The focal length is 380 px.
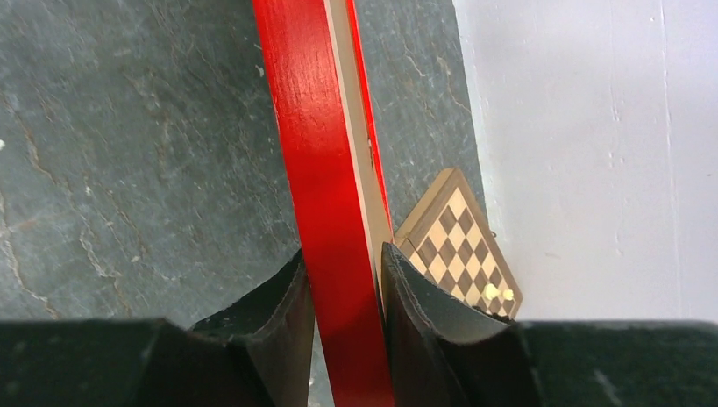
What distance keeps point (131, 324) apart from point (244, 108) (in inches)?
13.32

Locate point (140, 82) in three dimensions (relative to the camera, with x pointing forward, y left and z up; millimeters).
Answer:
(290, 169, 94)

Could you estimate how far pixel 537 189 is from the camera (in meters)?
0.579

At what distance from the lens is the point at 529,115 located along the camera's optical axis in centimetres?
55.8

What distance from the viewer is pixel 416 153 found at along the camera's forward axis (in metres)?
0.507

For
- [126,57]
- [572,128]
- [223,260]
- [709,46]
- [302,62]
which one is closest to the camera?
[302,62]

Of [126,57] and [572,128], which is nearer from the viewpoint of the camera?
[126,57]

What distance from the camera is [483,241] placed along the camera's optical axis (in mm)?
566

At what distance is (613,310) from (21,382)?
2.202ft

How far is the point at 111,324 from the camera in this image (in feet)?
0.110

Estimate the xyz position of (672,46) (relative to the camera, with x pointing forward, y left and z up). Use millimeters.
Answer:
(431, -354, 177)

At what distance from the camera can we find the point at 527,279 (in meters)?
0.633

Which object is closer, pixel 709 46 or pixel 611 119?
pixel 709 46

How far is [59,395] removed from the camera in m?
0.030

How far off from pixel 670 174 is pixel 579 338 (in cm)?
56.2

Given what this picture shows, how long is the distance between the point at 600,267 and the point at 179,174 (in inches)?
22.16

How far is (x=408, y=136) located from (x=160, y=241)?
31.9cm

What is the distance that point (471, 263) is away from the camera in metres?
0.541

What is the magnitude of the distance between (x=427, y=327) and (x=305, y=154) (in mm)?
57

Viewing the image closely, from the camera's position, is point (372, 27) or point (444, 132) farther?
point (444, 132)

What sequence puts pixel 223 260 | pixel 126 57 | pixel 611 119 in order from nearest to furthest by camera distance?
pixel 126 57, pixel 223 260, pixel 611 119

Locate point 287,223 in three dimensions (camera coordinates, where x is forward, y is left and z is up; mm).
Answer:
(375, 70, -20)

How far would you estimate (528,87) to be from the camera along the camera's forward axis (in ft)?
1.798
